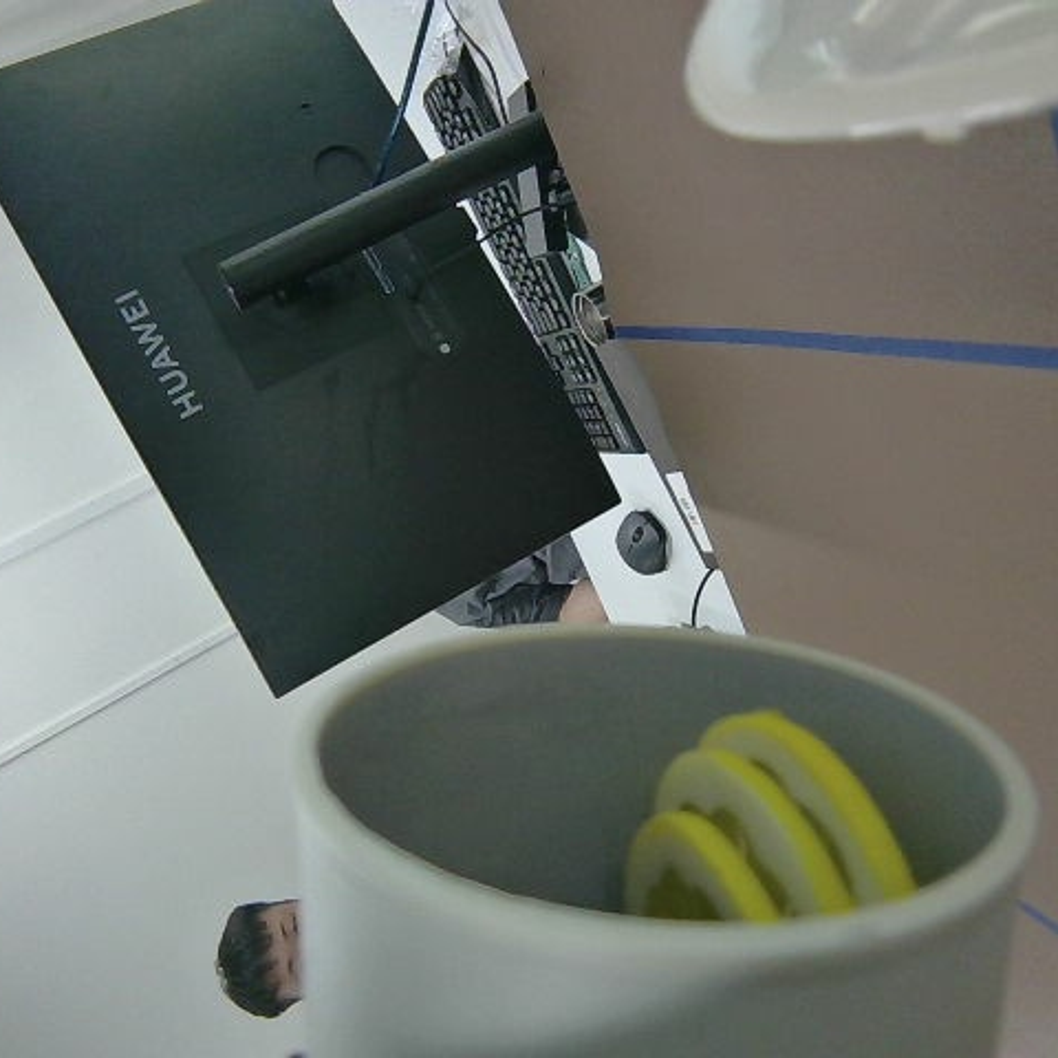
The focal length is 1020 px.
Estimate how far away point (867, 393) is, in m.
0.53
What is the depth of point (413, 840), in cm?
14.4
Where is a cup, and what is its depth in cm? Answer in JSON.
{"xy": [474, 781], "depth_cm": 15.0}
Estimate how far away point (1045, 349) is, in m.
0.41
